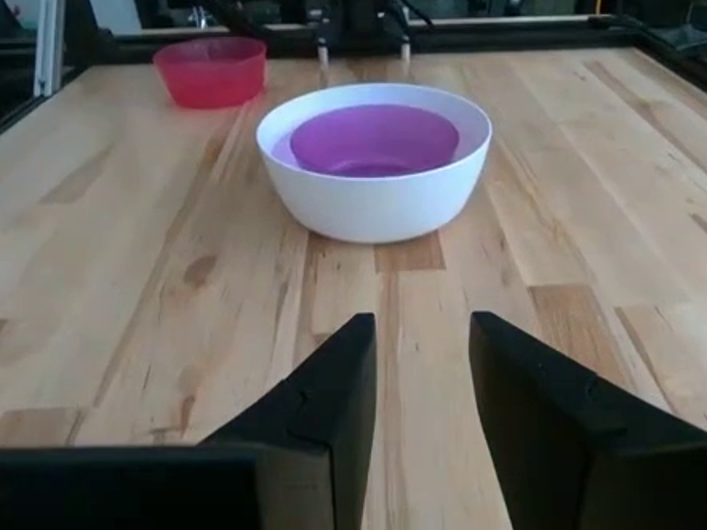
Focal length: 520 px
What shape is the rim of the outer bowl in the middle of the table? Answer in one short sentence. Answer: Its rim is round.
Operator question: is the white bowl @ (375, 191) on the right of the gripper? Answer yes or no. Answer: No
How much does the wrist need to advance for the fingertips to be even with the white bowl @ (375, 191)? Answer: 204 millimetres
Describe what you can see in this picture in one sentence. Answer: Beyond my open black gripper fingers is a wooden tabletop with a white bowl holding a purple bowl, and a red bowl sits farther back on the left.
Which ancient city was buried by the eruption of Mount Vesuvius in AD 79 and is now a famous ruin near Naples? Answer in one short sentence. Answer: Pompeii was buried by that eruption.
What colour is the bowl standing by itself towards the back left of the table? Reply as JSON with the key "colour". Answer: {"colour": "red"}
